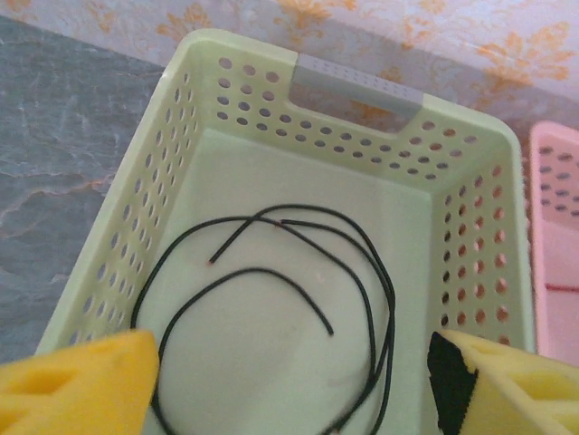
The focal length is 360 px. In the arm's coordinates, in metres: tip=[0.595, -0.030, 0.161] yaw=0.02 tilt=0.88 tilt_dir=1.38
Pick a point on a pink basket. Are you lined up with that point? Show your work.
Pink basket: at (554, 140)
Spot straight below the gripper: (237, 362)
Gap right in the picture ≈ 0.188 m
Gap up in the picture ≈ 0.130 m
Picture right, in the arm's axes = (cos(yaw), sin(yaw)) = (cos(0.02), sin(0.02)) = (1.000, 0.020)
Picture up, in the arm's axes = (-sin(yaw), cos(yaw)) = (-0.020, 1.000)
Move = gap right × picture right + gap up × picture up = 0.188 × (1.000, 0.020) + 0.130 × (-0.020, 1.000) = (0.185, 0.134) m
New position = tip + move = (0.595, -0.030) + (0.185, 0.134) = (0.780, 0.104) m
Length of the move = √(0.185² + 0.134²) = 0.228 m
Lined up (within 0.02 m)? 0.228 ≥ 0.02, so no
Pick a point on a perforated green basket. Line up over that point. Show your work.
Perforated green basket: at (222, 145)
Spot straight below the gripper: (237, 362)
Gap right in the picture ≈ -0.020 m
Gap up in the picture ≈ 0.149 m
Picture right, in the arm's axes = (cos(yaw), sin(yaw)) = (cos(0.02), sin(0.02)) = (1.000, 0.020)
Picture up, in the arm's axes = (-sin(yaw), cos(yaw)) = (-0.020, 1.000)
Move = gap right × picture right + gap up × picture up = -0.020 × (1.000, 0.020) + 0.149 × (-0.020, 1.000) = (-0.023, 0.149) m
New position = tip + move = (0.595, -0.030) + (-0.023, 0.149) = (0.572, 0.119) m
Length of the move = √((-0.023)² + 0.149²) = 0.151 m
Lined up to begin with (within 0.02 m)? 0.151 ≥ 0.02, so no
